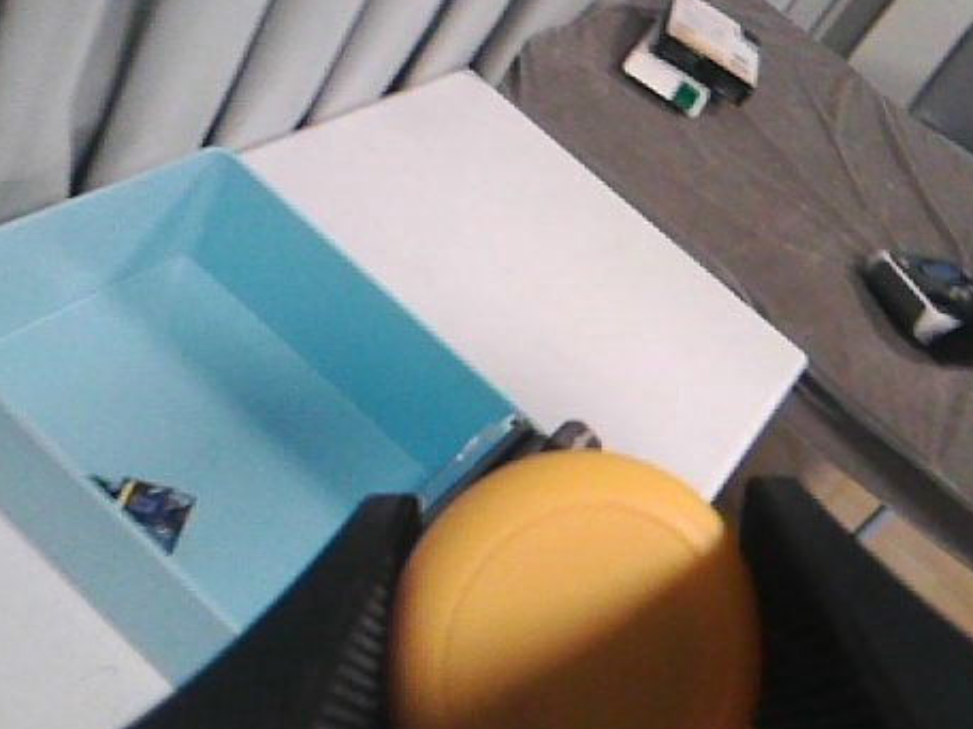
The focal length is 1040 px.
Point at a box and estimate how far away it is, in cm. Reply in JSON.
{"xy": [161, 329], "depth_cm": 71.0}
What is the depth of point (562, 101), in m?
1.239
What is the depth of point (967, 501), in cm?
108.8
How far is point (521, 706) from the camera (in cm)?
9.1
